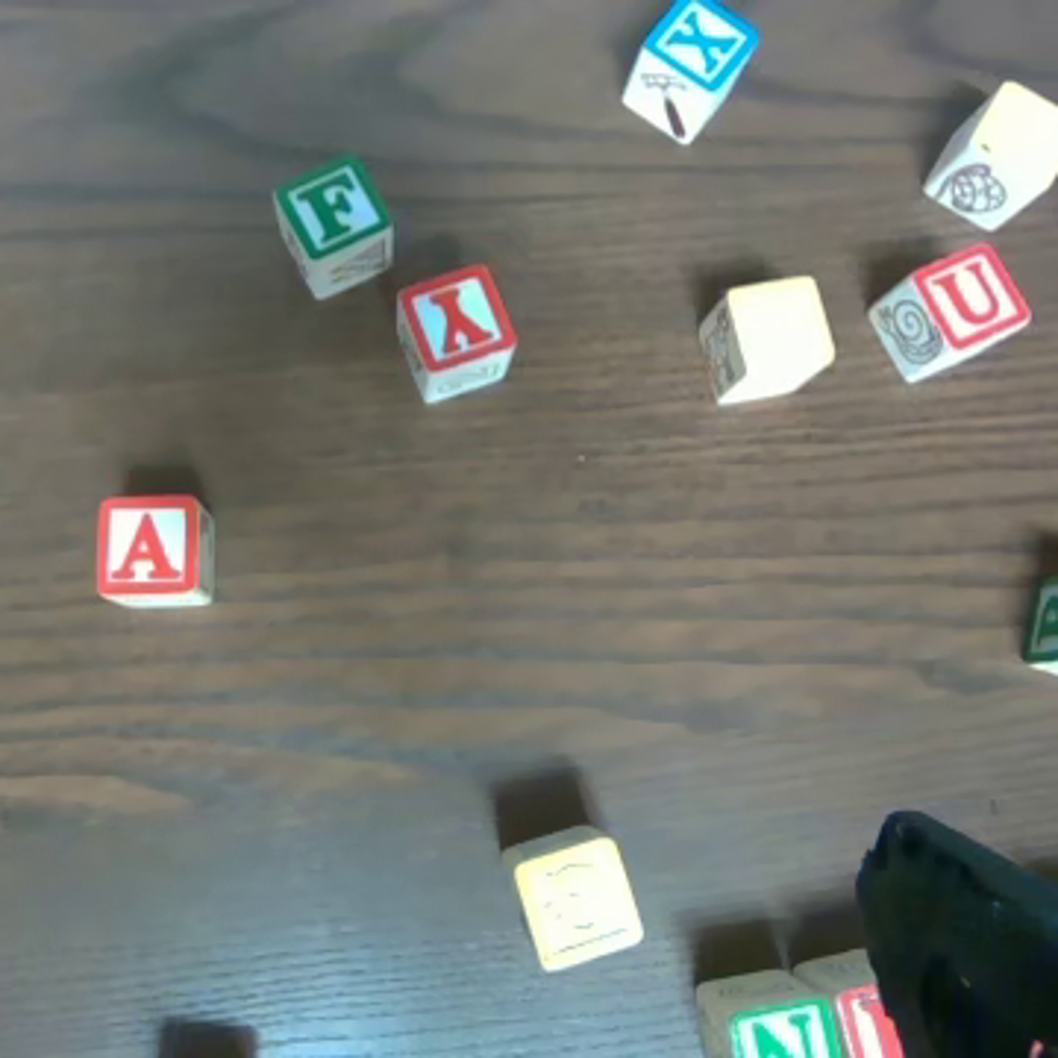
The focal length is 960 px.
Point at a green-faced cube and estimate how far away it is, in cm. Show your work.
Position in the image: (333, 210)
Edge pixels: (309, 173), (363, 281)
Size in pixels = sqrt((363 - 309)**2 + (281 - 173)**2) = 121 px
Physical size ~ 3.9 cm
Depth = focal length * physical size / size in pixels = 960 * 3.9 / 121 = 30.9 cm
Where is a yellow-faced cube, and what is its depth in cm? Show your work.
Position in the image: (568, 865)
Edge pixels: (556, 836), (596, 956)
Size in pixels = sqrt((596 - 556)**2 + (956 - 836)**2) = 126 px
Physical size ~ 3.4 cm
Depth = focal length * physical size / size in pixels = 960 * 3.4 / 126 = 25.9 cm
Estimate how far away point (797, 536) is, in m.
0.321
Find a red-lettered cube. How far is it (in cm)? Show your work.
Position in the image: (157, 548)
Edge pixels: (98, 552), (213, 552)
Size in pixels = 213 - 98 = 115 px
Physical size ~ 3.4 cm
Depth = focal length * physical size / size in pixels = 960 * 3.4 / 115 = 28.4 cm
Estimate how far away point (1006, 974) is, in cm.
7.0
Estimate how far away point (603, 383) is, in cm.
33.0
